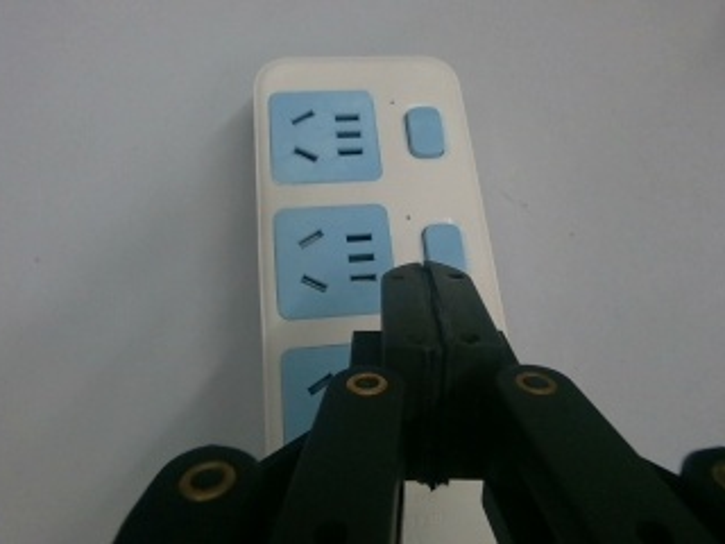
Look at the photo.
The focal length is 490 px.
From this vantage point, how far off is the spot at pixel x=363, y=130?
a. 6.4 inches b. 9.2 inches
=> a
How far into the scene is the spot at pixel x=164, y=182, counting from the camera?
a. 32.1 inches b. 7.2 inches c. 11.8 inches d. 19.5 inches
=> b
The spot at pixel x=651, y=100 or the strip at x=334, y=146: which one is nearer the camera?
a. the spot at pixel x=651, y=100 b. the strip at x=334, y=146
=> b
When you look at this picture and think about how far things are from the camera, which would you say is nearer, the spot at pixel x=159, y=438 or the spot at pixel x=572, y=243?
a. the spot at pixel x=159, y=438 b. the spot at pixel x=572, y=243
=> a
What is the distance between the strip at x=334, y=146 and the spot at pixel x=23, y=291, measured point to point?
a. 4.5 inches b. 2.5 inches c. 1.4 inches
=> a
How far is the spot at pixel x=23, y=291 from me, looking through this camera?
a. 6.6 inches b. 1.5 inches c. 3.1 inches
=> a
